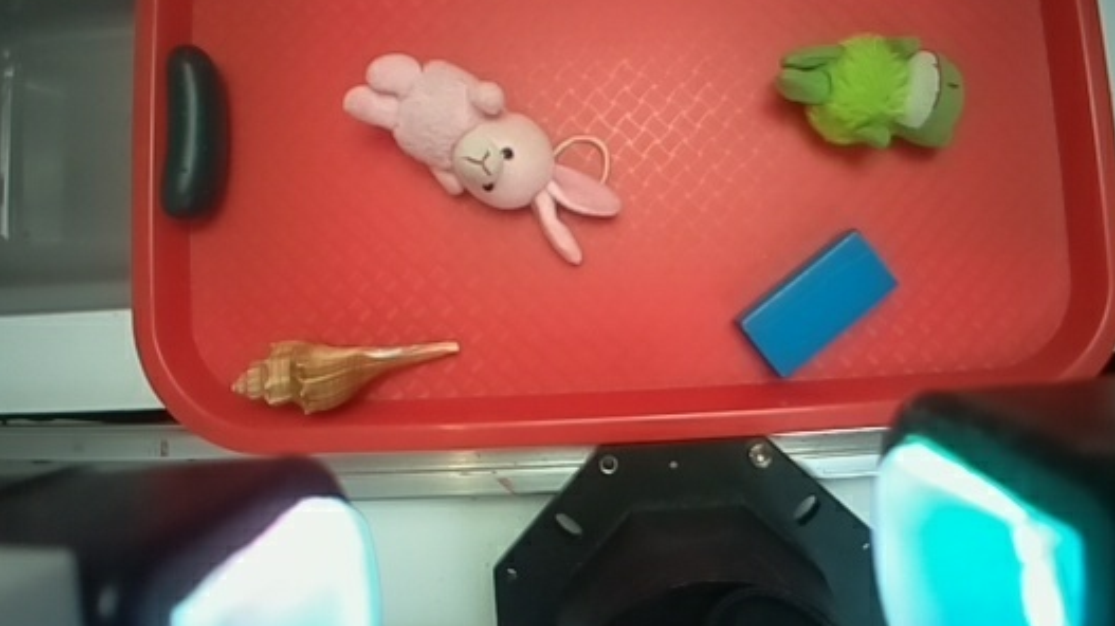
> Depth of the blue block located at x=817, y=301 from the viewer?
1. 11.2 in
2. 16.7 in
1
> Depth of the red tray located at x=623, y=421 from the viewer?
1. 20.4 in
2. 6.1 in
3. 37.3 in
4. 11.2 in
4
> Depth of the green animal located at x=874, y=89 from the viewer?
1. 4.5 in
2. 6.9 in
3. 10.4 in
3
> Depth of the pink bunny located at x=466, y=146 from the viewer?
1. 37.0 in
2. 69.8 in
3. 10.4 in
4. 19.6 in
3
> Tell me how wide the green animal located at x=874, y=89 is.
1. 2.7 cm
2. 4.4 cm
2
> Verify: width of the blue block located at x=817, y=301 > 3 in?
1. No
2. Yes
1
